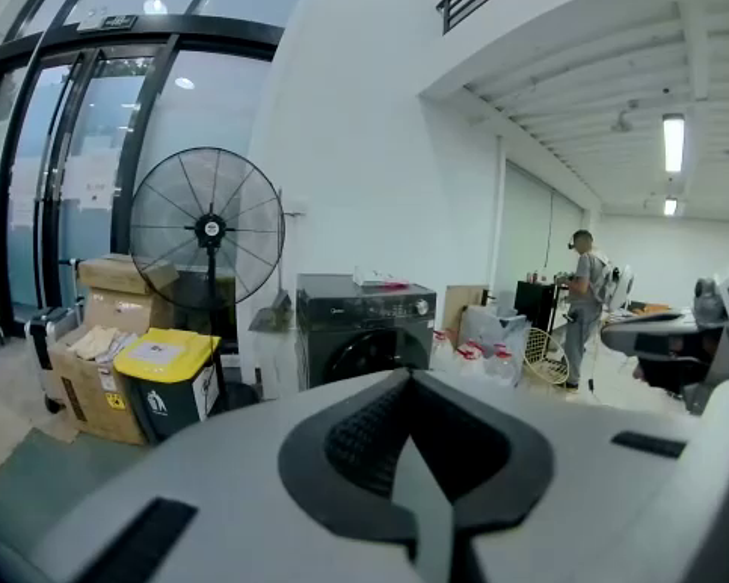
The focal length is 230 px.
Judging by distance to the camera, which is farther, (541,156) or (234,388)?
(541,156)

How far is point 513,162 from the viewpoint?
2.316 metres

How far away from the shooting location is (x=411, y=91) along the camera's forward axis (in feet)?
4.906

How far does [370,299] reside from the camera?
93.4 centimetres

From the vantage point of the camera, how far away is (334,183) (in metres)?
1.505

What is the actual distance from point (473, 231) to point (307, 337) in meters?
1.952

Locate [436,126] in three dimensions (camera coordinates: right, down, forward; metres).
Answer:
(0.614, -1.501, 1.668)

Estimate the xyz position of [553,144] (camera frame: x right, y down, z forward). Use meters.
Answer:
(2.516, -1.977, 2.037)

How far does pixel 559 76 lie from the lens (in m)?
0.935

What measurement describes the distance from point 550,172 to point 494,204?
1756mm

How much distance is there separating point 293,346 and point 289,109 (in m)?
1.556

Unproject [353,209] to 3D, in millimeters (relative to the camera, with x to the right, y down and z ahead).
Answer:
(-89, -596, 1603)

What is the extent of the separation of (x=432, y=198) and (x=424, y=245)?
428mm

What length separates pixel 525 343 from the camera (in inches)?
75.02

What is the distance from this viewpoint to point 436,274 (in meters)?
2.028

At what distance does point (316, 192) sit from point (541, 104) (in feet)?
7.886

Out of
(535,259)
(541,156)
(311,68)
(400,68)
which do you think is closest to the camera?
(311,68)

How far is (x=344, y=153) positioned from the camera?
4.828ft

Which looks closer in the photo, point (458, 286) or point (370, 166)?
point (370, 166)

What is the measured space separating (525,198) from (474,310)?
203.1 centimetres

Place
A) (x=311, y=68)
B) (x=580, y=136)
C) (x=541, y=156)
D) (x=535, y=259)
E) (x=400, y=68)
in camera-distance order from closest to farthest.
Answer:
(x=311, y=68), (x=400, y=68), (x=580, y=136), (x=541, y=156), (x=535, y=259)

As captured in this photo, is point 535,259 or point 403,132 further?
point 535,259

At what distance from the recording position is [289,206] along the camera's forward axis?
1.436 meters
